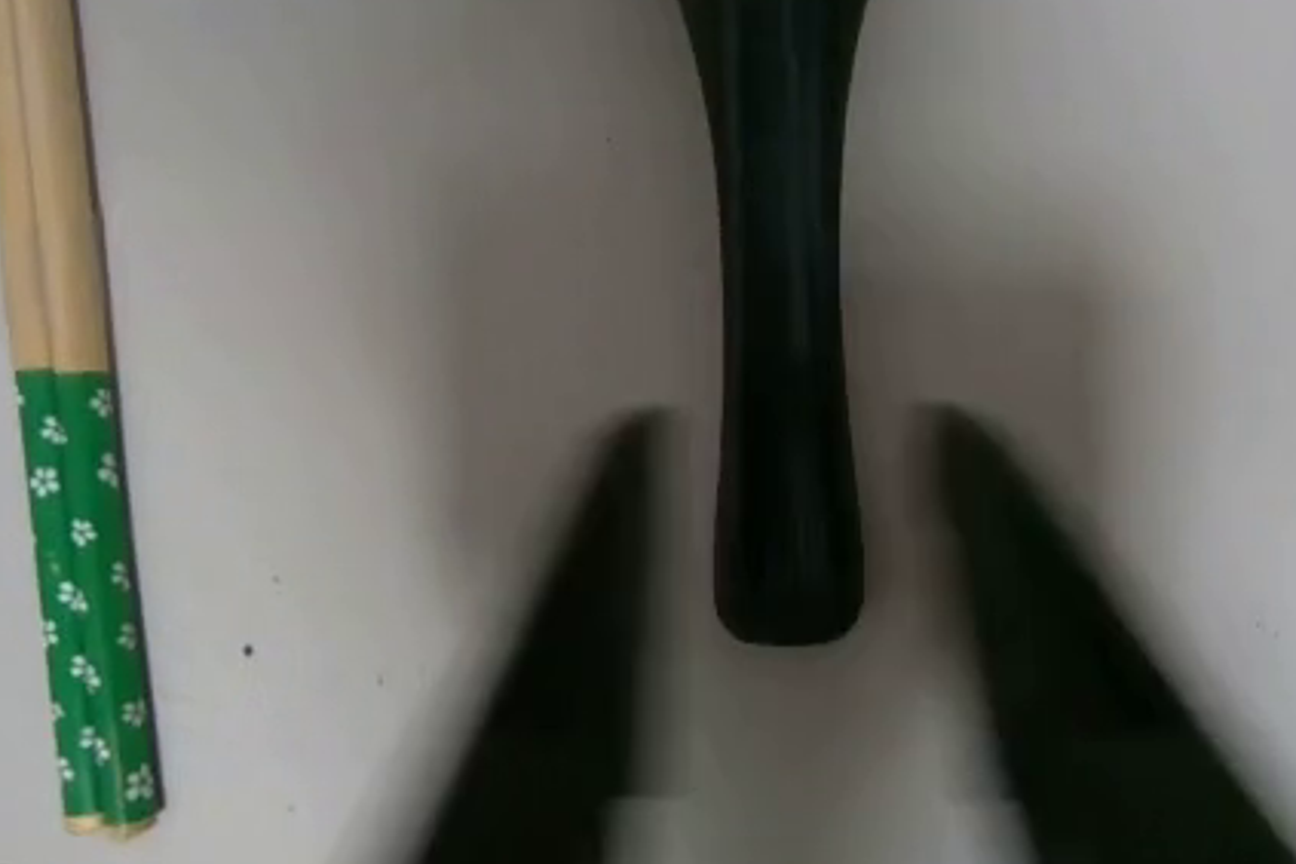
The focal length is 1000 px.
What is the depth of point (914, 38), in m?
0.156
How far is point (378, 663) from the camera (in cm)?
17.3
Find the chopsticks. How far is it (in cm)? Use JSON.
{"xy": [56, 366], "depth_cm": 16.4}
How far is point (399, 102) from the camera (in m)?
0.166
